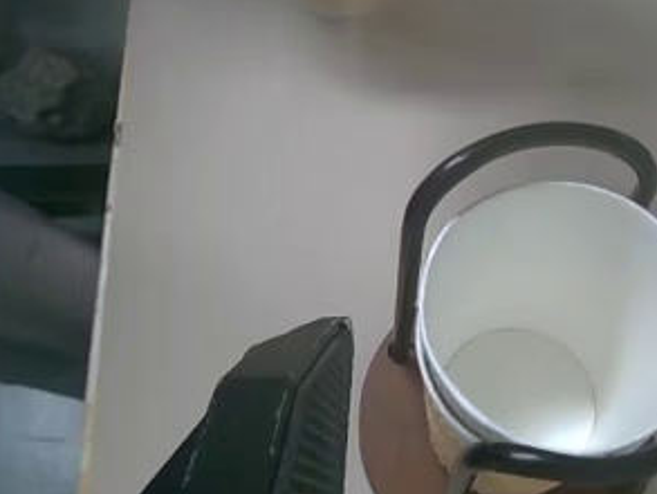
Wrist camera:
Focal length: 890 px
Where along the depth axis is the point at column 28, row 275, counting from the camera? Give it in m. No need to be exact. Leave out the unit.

0.49

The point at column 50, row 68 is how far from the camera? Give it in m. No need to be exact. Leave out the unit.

1.10

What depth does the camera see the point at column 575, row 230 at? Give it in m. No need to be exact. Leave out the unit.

0.24

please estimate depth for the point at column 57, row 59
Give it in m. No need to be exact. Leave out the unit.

1.11

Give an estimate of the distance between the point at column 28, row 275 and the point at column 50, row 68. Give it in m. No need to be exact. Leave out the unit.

0.68

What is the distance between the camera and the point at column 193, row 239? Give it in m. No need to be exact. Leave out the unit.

0.34

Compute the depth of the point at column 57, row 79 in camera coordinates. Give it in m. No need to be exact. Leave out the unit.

1.11

